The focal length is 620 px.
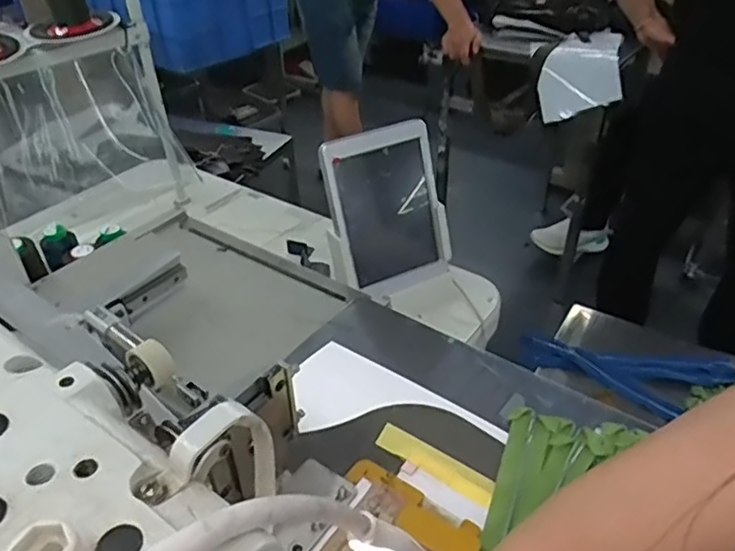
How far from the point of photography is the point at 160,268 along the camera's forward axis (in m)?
0.64

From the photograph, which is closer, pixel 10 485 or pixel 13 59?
pixel 10 485

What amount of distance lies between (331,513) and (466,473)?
30.5cm

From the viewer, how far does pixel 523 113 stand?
1.85 metres

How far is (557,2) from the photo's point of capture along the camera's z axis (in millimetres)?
1972

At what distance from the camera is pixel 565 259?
6.953 feet

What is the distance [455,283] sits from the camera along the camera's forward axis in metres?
0.86

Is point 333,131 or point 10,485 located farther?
point 333,131

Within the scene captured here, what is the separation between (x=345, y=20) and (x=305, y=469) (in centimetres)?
218.3

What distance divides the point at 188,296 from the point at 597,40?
1.61 metres

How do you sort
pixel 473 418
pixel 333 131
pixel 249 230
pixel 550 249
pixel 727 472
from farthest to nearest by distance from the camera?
pixel 333 131 > pixel 550 249 > pixel 249 230 > pixel 473 418 > pixel 727 472

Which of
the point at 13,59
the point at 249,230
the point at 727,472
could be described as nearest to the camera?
the point at 727,472

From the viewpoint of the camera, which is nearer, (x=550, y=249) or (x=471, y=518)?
(x=471, y=518)

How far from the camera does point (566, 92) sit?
5.757 feet

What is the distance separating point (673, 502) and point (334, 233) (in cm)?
54.8

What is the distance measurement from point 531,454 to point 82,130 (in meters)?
0.82

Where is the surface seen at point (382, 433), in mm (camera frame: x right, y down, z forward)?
(13, 134, 527)

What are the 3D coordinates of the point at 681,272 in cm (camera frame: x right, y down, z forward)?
(100.9, -0.9, 199.1)

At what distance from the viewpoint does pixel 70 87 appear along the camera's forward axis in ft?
3.06

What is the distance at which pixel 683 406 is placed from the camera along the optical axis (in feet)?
2.84

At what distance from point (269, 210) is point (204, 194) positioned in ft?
0.41

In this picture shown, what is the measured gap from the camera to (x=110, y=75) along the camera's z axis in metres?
0.95

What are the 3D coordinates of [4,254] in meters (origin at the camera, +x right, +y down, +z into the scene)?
(-0.397, -0.023, 0.676)
